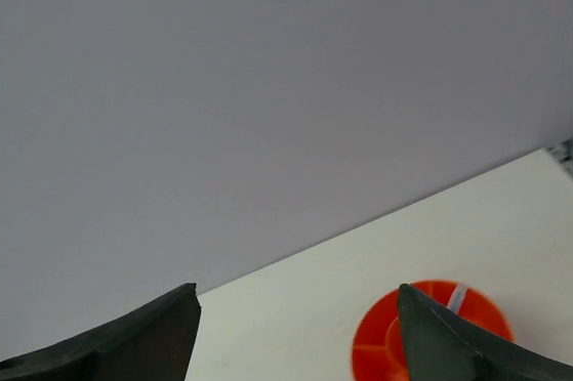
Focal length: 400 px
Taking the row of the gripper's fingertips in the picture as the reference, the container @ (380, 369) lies below it.
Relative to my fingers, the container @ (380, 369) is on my right.
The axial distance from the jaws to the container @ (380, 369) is 3.3 inches.
